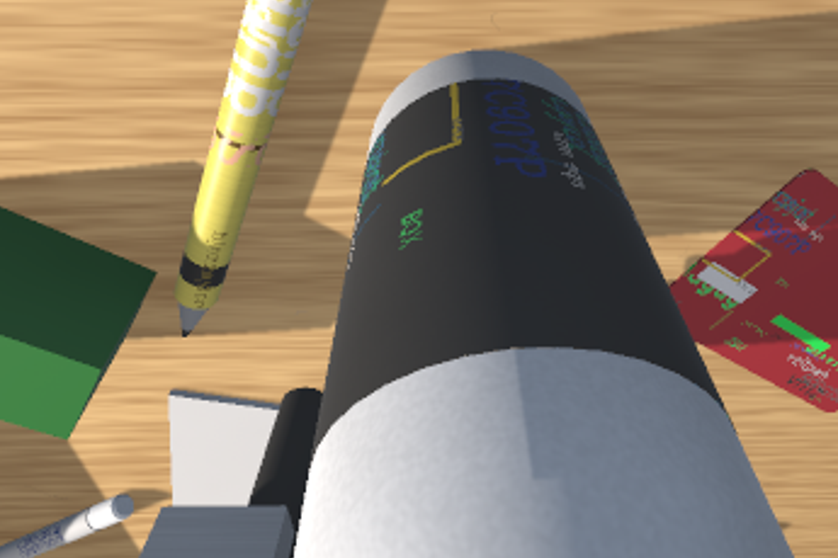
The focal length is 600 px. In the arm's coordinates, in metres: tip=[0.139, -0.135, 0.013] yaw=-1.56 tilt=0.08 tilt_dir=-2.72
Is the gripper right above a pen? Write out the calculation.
Pen: pixel (270, 32)
Where the gripper would land: (423, 329)
Gap right in the picture ~ -0.022 m
Gap up in the picture ~ 0.084 m
Picture right, in the arm's axes = (cos(yaw), sin(yaw)) = (cos(-1.56), sin(-1.56)) = (0.011, -1.000)
Picture up, in the arm's axes = (-sin(yaw), cos(yaw)) = (1.000, 0.011)
Move = gap right * picture right + gap up * picture up = -0.022 * (0.011, -1.000) + 0.084 * (1.000, 0.011) = (0.084, 0.023) m
New position = tip + move = (0.139, -0.135) + (0.084, 0.023) = (0.223, -0.112) m
Length of the move = sqrt(0.084**2 + 0.023**2) = 0.087 m
Lined up (within 0.02 m)? 0.087 >= 0.02, so no
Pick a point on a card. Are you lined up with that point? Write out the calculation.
Card: pixel (822, 297)
Where the gripper would land: (423, 329)
Gap right in the picture ~ 0.108 m
Gap up in the picture ~ 0.008 m
Picture right, in the arm's axes = (cos(yaw), sin(yaw)) = (cos(-1.56), sin(-1.56)) = (0.011, -1.000)
Picture up, in the arm's axes = (-sin(yaw), cos(yaw)) = (1.000, 0.011)
Move = gap right * picture right + gap up * picture up = 0.108 * (0.011, -1.000) + 0.008 * (1.000, 0.011) = (0.009, -0.108) m
New position = tip + move = (0.139, -0.135) + (0.009, -0.108) = (0.148, -0.243) m
Length of the move = sqrt(0.009**2 + (-0.108)**2) = 0.108 m
Lined up (within 0.02 m)? 0.108 >= 0.02, so no
